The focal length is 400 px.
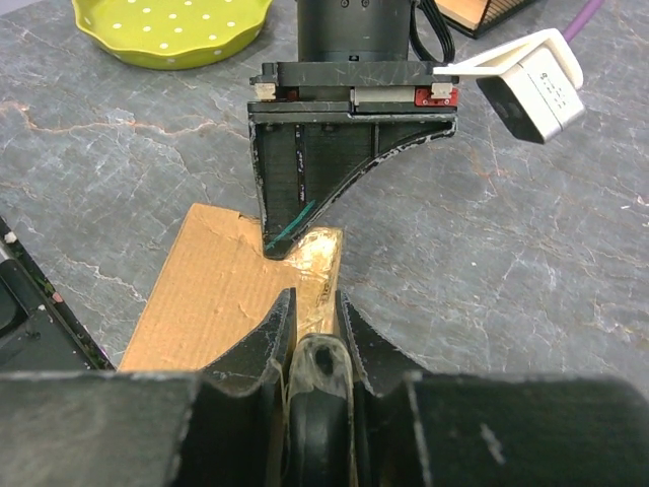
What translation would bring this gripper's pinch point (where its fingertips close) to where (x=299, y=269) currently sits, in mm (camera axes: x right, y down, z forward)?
(-11, -7, 77)

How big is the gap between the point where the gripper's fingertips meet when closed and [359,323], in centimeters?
3.5

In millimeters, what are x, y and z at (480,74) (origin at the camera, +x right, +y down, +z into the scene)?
(70, -76, 176)

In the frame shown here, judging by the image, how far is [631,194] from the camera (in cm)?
32.6

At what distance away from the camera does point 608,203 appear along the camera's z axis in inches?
12.59

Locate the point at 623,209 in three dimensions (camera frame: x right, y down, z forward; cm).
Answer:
(24.3, -2.8, 31.7)

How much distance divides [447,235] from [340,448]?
0.23 m

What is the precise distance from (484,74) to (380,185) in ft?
0.48

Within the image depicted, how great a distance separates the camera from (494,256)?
0.29m

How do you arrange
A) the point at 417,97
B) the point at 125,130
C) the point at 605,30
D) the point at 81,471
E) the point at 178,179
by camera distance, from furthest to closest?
1. the point at 605,30
2. the point at 125,130
3. the point at 178,179
4. the point at 417,97
5. the point at 81,471

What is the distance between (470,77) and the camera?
0.18 meters

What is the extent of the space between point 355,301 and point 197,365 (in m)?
0.11

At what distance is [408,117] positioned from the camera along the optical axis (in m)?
0.18

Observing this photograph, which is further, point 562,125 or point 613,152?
point 613,152

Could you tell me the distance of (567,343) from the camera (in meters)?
0.26

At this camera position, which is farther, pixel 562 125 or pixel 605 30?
pixel 605 30

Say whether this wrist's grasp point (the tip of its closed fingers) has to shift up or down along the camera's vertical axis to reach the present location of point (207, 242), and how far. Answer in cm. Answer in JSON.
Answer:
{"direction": "up", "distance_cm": 2.2}

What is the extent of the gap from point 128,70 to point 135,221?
0.18 meters

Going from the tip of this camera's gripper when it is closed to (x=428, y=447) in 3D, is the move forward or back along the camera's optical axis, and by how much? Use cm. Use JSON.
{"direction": "back", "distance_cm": 10.9}

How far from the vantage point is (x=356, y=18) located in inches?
6.93

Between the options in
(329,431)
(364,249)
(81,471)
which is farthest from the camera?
(364,249)

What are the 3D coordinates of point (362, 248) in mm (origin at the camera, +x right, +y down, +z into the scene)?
(29, 3, 287)

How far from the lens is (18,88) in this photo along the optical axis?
356 mm

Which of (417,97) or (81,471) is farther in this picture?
(417,97)

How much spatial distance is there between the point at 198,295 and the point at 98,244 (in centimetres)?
11.6

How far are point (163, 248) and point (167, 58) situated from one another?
0.19 meters

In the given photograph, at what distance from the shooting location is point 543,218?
309 mm
